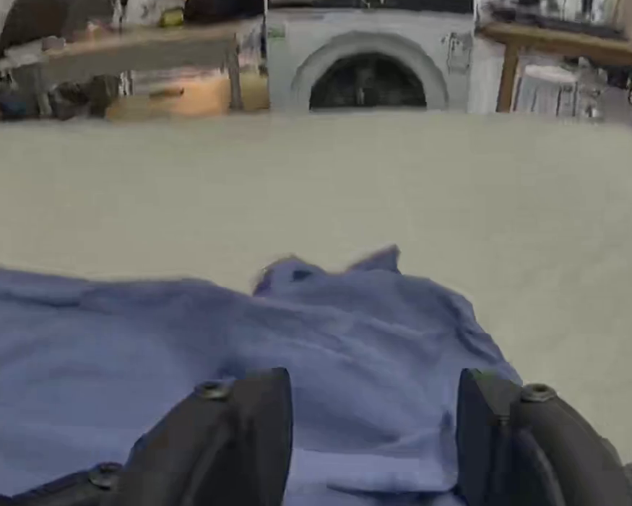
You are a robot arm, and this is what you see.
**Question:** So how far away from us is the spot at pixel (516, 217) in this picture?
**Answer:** Approximately 43.5 centimetres.

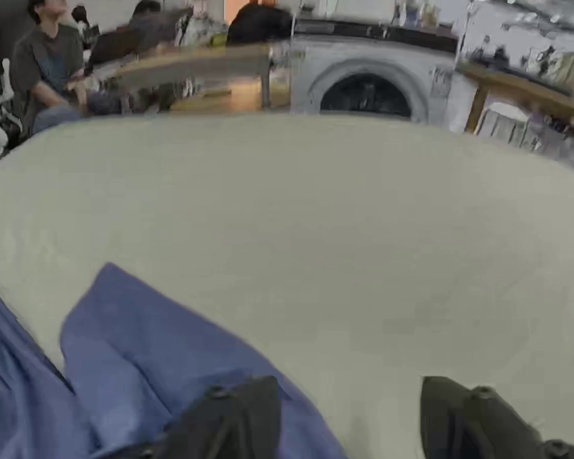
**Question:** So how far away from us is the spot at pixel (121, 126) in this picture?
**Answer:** Approximately 78.9 centimetres.

